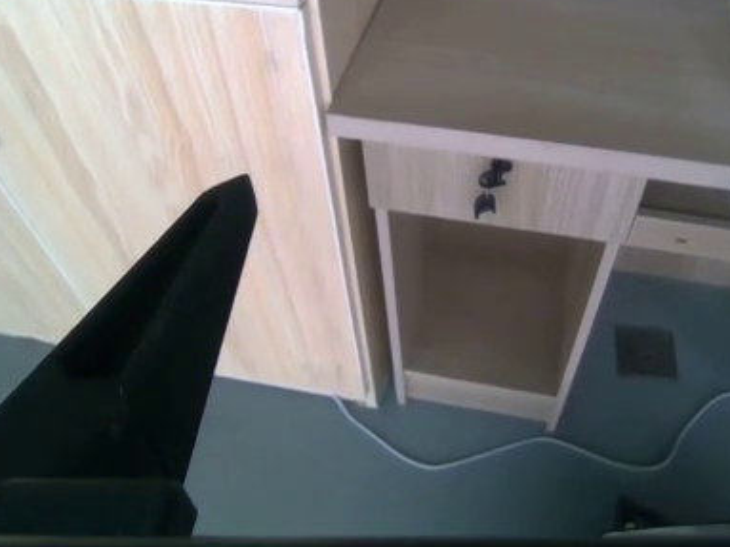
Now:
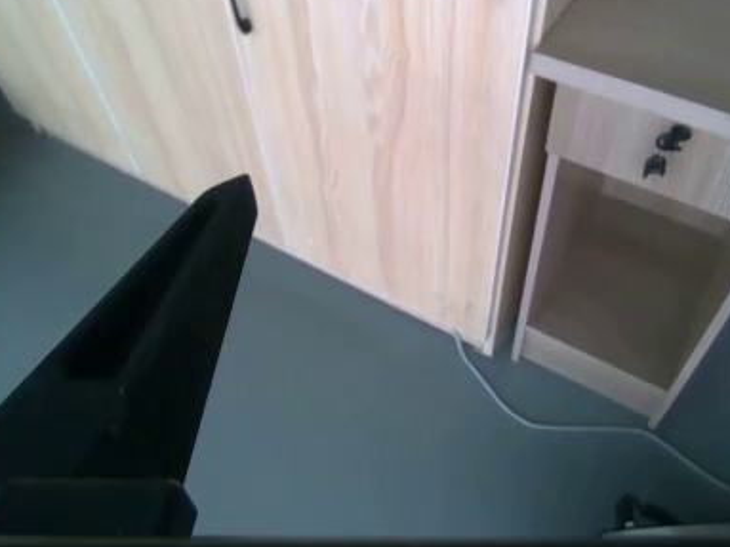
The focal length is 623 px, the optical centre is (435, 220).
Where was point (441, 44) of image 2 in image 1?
[222, 122]
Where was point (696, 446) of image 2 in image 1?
[595, 437]
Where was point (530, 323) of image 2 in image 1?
[407, 367]
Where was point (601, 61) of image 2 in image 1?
[402, 109]
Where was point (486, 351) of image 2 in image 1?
[371, 404]
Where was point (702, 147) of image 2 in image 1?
[526, 177]
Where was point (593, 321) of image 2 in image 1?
[469, 344]
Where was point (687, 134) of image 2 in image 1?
[507, 166]
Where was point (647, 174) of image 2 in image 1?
[479, 212]
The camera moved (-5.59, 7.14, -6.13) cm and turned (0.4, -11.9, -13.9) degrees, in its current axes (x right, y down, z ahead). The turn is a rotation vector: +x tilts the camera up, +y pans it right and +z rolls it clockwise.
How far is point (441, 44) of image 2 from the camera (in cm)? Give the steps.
In image 1: (222, 122)
Lens distortion: small
Without the rotation = (222, 122) rotated by (-0.4, 11.9, 13.9) degrees = (385, 100)
Disparity in x = 385 - 441 = -56 px
Pixels from centre = 385 - 435 = -50 px
Depth = (focal length * move right - pixels from centre * move ahead) / disparity = (623 * (-5.59) - (-50) * (-6.13)) / (-56) = (-3482.57 - 306.5) / (-56) = -3789.07 / (-56) = 67.7 cm
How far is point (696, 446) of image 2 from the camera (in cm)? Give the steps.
In image 1: (595, 437)
Lens distortion: small
Without the rotation = (595, 437) rotated by (-0.4, 11.9, 13.9) degrees = (678, 508)
Disparity in y = 508 - 446 = 62 px
Pixels from centre = 508 - 220 = 288 px
Depth = (focal length * move down - pixels from centre * move ahead) / disparity = (623 * 7.14 - 288 * (-6.13)) / 62 = (4448.22 - (-1765.44)) / 62 = 6213.66 / 62 = 100.2 cm
